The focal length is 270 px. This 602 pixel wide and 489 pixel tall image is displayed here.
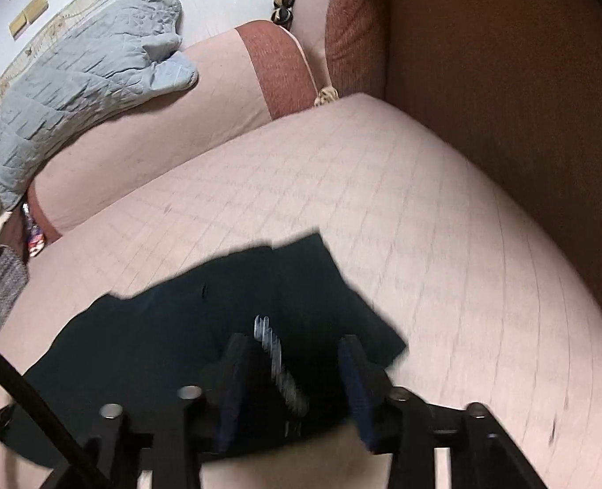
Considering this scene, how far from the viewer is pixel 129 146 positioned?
466mm

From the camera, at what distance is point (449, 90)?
32.0 centimetres

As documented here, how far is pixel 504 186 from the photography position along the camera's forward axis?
271 mm

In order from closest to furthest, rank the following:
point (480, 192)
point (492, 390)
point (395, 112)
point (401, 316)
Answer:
1. point (492, 390)
2. point (401, 316)
3. point (480, 192)
4. point (395, 112)

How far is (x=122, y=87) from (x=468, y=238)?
1.948 feet

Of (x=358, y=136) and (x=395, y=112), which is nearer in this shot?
(x=358, y=136)

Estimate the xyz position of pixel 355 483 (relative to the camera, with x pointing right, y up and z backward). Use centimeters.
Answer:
(3.5, -14.2, -11.4)

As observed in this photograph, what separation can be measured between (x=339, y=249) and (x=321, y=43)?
453 mm

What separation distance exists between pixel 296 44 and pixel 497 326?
1.983 feet

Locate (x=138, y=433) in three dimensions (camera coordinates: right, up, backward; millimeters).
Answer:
(-47, -54, -54)

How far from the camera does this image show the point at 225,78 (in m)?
0.45

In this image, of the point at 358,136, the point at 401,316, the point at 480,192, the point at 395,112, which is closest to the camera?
the point at 401,316

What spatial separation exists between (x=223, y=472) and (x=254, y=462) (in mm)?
28

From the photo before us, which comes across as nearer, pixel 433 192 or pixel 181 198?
pixel 433 192

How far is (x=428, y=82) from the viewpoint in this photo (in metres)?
0.36

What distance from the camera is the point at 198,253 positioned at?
0.966ft

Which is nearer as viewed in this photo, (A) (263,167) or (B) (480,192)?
(B) (480,192)

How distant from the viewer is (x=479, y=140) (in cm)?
29.5

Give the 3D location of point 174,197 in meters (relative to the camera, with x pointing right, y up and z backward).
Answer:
(-0.201, 0.080, -0.400)

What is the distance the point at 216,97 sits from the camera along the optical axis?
459 mm

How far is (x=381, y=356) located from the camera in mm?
147

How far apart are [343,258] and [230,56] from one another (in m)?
0.48

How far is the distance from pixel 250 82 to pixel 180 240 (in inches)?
13.66
